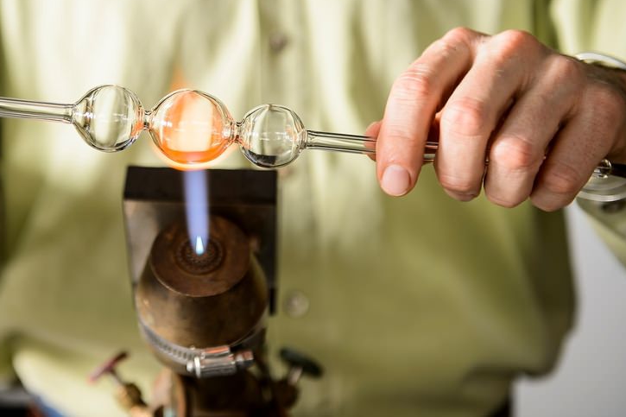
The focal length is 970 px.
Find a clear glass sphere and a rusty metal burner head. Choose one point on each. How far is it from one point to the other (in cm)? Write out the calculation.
Clear glass sphere: pixel (191, 127), depth ≈ 36.2 cm
Rusty metal burner head: pixel (200, 294), depth ≈ 34.9 cm
Gap across the image ≈ 6.0 cm
Depth gap = 36.2 - 34.9 = 1.3 cm
Total distance = sqrt(gap across the image^2 + depth gap^2) = sqrt(6.0^2 + 1.3^2) = 6.1 cm
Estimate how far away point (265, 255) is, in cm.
37.6
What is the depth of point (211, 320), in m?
0.352
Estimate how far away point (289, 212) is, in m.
0.492
